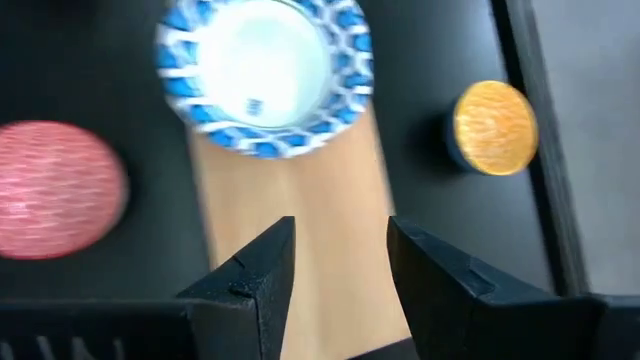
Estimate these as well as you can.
What's the length of the vector from the red bowl at pixel column 55, row 190 to point column 148, row 30?
1) 7.9 inches 2) 17.3 inches
1) 7.9 inches

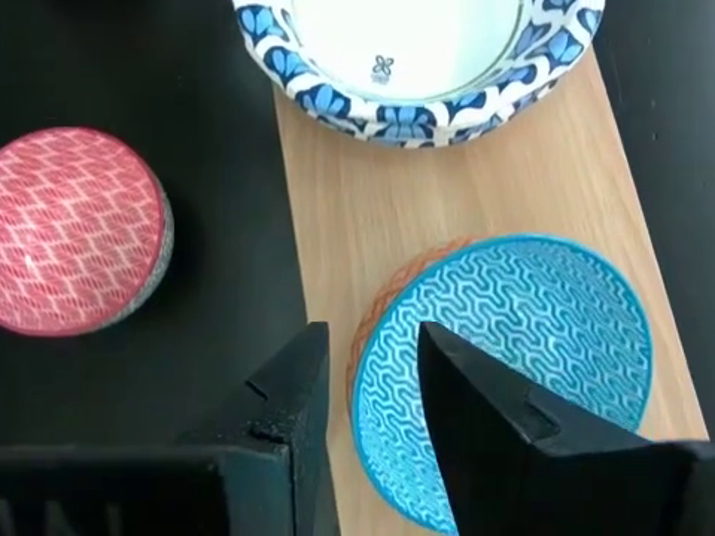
What's the length of the vector from the light blue bowl at pixel column 544, row 320 to the light-wood shelf at pixel column 341, row 194?
1) 4.9 inches 2) 13.6 inches 3) 8.2 inches
1) 4.9 inches

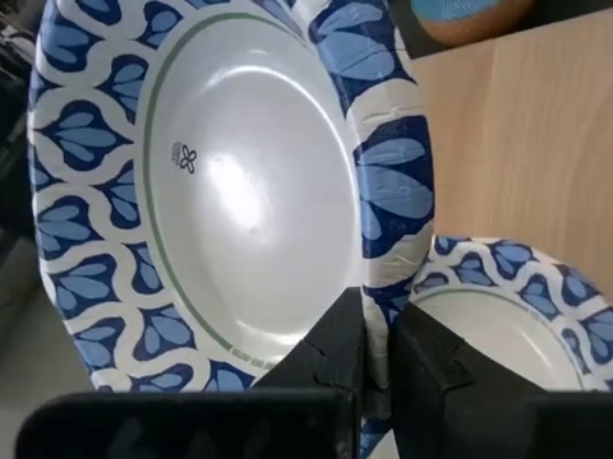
What's the length of the vector from the wide blue-and-white bowl at pixel column 227, row 191 to point column 213, row 425?
1) 2.5 inches 2) 5.4 inches 3) 0.5 inches 4) 1.2 inches
2) 5.4 inches

